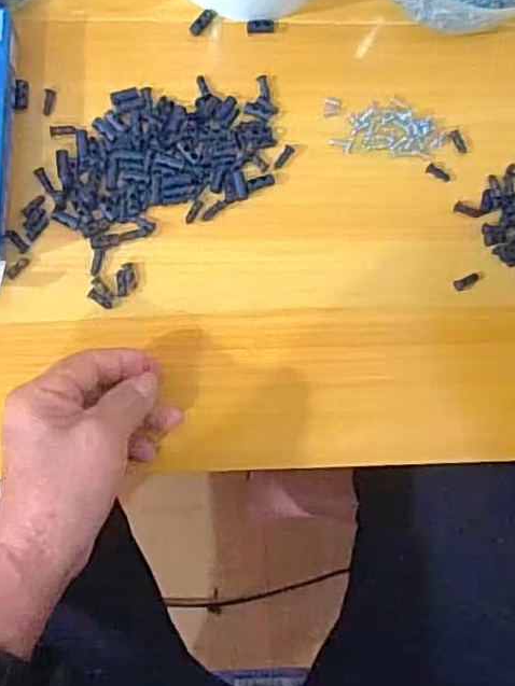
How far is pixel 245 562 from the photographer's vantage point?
2.885 feet

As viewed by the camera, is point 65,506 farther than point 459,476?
No

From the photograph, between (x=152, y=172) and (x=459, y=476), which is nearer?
(x=152, y=172)

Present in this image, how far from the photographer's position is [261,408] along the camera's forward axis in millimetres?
410

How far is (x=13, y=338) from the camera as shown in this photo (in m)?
0.397

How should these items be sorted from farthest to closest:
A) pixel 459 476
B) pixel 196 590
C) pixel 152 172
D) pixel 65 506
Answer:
pixel 196 590, pixel 459 476, pixel 152 172, pixel 65 506

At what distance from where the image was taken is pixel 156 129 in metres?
0.411

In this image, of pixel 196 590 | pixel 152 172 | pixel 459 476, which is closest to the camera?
pixel 152 172

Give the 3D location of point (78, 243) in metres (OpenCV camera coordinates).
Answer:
(-0.114, -0.063, 0.402)

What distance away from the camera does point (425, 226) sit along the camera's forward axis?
0.430m

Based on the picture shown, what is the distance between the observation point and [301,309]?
1.360ft

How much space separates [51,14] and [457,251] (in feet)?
1.024

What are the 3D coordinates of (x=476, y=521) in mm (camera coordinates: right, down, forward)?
(144, 118, 458)

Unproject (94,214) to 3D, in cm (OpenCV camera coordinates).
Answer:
(-10.4, -8.2, 40.3)

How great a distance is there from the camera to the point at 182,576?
34.07 inches

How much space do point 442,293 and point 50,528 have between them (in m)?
0.276

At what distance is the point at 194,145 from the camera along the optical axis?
16.28 inches

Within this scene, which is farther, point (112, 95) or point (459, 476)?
point (459, 476)

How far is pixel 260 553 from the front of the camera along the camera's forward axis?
2.879 ft

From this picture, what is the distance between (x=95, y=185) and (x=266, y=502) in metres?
0.579

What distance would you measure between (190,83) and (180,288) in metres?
0.137

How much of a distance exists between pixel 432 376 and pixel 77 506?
236mm

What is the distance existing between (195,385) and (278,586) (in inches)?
21.70
